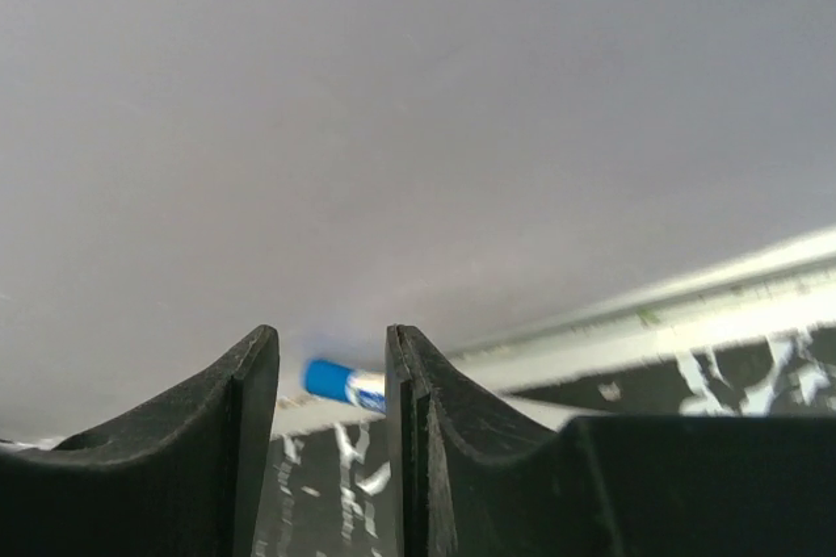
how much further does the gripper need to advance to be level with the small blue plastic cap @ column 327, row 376 About 3.8 cm.
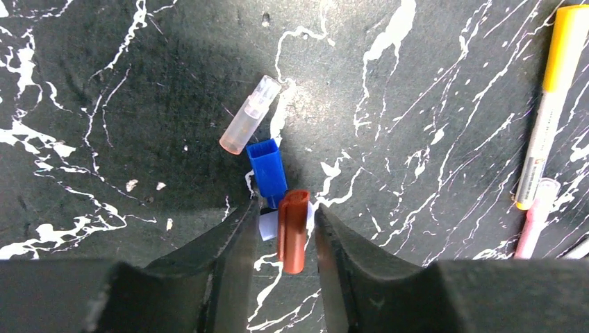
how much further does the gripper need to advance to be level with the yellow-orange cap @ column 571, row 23 About 5.4 cm.
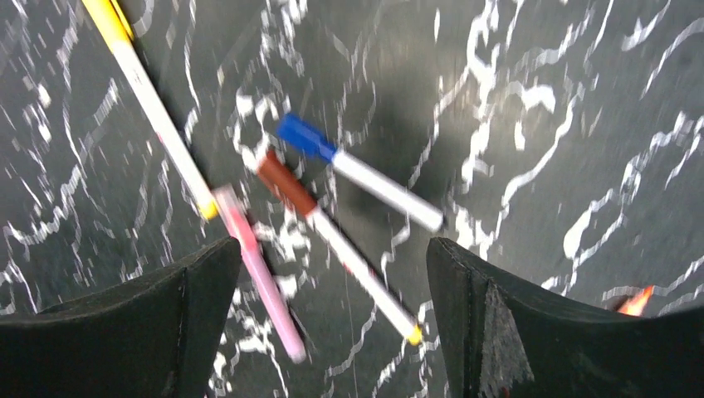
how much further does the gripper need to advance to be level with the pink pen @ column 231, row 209 About 4.9 cm.
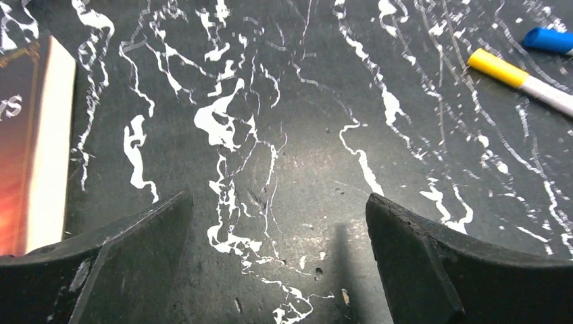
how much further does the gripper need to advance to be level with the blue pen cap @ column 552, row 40 About 14.9 cm.
